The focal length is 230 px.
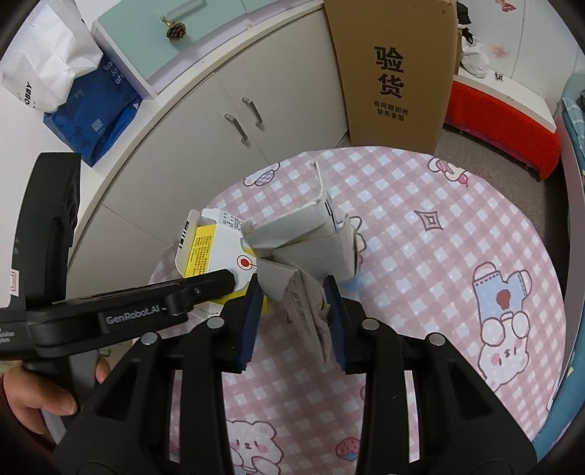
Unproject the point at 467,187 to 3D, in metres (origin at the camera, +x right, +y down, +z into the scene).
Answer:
(0.195, -0.042, 0.196)

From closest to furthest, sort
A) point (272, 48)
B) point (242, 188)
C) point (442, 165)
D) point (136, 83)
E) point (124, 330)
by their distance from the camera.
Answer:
point (124, 330) → point (442, 165) → point (242, 188) → point (136, 83) → point (272, 48)

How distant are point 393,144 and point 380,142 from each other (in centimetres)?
7.3

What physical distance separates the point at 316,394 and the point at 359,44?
3.044 ft

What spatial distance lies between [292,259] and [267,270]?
0.045 ft

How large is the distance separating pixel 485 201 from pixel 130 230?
63.2 cm

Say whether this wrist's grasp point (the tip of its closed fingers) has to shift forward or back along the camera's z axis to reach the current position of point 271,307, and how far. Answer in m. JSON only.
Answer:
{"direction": "forward", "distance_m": 0.079}

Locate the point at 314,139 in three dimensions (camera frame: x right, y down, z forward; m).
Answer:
(0.083, -0.357, 0.886)

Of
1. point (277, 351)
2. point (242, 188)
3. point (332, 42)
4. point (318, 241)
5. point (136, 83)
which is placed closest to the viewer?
point (318, 241)

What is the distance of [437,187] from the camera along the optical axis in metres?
0.208

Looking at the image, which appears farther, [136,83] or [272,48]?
[272,48]

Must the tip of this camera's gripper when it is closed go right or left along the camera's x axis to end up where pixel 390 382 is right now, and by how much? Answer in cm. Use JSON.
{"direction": "right", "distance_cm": 2.7}

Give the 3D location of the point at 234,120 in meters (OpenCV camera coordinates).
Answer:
(-0.152, -0.265, 0.512)

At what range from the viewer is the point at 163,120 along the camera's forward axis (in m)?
0.381

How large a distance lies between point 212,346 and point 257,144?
2.131 ft

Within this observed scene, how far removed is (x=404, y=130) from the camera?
2.766ft

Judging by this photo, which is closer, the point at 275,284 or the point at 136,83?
the point at 275,284

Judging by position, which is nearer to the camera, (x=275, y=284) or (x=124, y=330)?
(x=124, y=330)

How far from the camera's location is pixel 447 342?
0.199 ft

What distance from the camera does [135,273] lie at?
0.463 m

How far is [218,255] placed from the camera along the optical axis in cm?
17.5

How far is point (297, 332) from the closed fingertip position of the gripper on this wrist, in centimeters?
8.8

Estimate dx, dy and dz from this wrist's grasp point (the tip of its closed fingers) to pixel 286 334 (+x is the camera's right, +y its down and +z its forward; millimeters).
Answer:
(-8, 66, 64)

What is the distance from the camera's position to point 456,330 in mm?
148

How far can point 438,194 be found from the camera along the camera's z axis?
20.5cm

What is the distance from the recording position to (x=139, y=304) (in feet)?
0.240

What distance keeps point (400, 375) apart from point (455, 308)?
0.521 feet
